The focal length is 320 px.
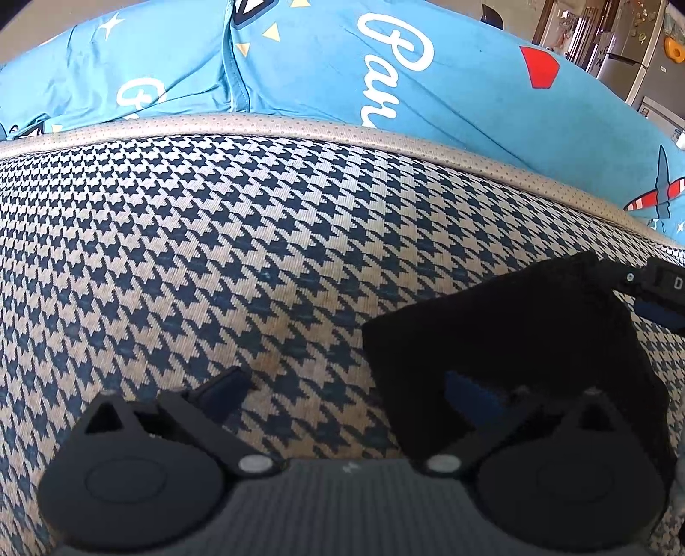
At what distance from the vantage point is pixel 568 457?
0.053 meters

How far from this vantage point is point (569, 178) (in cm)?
32.1

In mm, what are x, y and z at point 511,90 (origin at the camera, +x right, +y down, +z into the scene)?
(181, -230, 269)

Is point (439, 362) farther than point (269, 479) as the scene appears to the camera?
Yes

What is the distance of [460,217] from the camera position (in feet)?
0.814

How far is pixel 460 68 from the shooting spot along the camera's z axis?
261mm

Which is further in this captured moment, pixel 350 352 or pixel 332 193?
pixel 332 193

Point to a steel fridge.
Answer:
[634,51]

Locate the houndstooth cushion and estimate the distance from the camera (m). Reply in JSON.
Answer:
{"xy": [214, 257], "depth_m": 0.193}

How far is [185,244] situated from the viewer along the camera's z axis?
0.195 metres

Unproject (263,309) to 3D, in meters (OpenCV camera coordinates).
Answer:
(-0.050, 0.008, 0.179)

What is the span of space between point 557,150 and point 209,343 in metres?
0.416

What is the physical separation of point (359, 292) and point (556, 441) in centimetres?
14.7

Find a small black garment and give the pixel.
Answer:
(514, 334)

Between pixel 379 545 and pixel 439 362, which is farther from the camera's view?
pixel 439 362

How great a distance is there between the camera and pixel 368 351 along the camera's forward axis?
159 mm

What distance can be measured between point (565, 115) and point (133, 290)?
468mm

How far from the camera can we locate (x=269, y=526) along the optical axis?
0.042 m

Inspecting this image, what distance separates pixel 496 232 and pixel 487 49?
0.216 meters

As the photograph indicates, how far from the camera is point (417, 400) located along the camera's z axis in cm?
14.3
